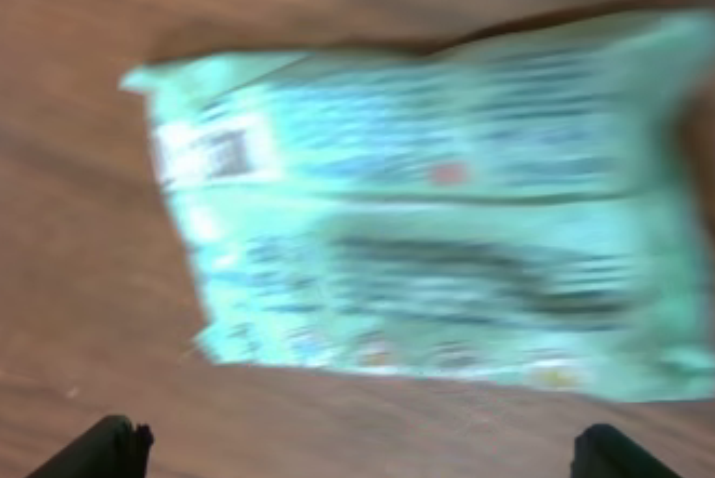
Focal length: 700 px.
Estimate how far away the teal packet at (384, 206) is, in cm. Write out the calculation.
Actual size ≈ 12.2 cm
Endpoints: (169, 206), (694, 206)
Size in pixels = 694 − 169 = 525 px
Distance from the camera = focal length × actual size ÷ size in pixels = 700 × 12.2 ÷ 525 = 16.3 cm
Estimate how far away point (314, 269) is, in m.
0.167
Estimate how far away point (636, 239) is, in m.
0.142
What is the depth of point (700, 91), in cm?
13.8
